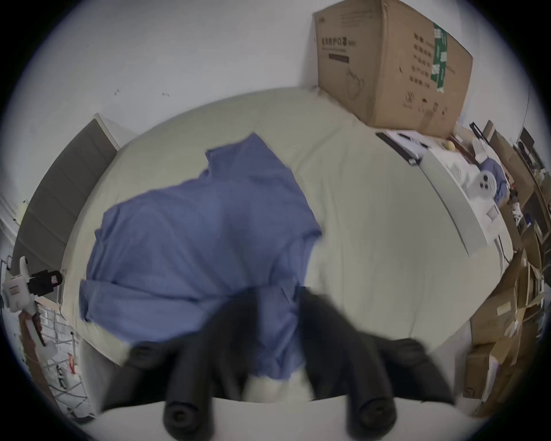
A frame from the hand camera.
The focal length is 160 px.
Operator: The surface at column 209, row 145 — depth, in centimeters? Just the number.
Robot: 44.4
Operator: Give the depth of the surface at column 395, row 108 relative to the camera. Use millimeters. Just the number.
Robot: 361
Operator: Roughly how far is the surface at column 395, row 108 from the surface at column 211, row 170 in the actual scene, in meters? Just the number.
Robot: 0.610
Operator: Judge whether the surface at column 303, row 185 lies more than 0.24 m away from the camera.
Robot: yes
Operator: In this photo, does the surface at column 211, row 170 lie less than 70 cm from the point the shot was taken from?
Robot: yes
